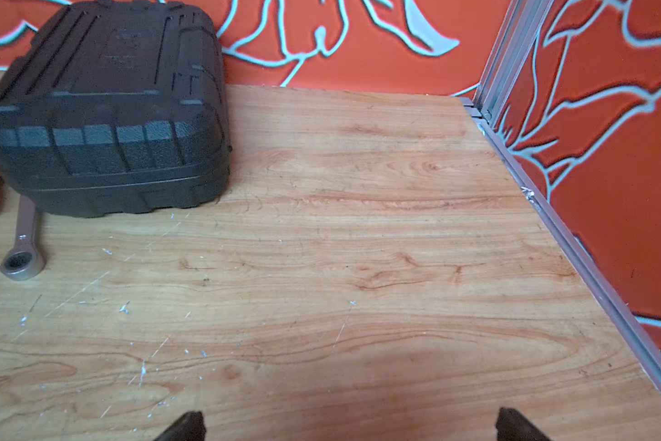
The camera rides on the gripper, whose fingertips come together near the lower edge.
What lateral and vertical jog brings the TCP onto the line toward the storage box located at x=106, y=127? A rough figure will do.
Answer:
0.15 m to the left and 0.07 m up
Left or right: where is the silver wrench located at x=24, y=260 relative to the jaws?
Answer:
left
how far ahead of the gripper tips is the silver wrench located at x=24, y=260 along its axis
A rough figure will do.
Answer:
0.11 m
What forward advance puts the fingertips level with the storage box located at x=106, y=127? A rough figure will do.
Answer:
0.14 m
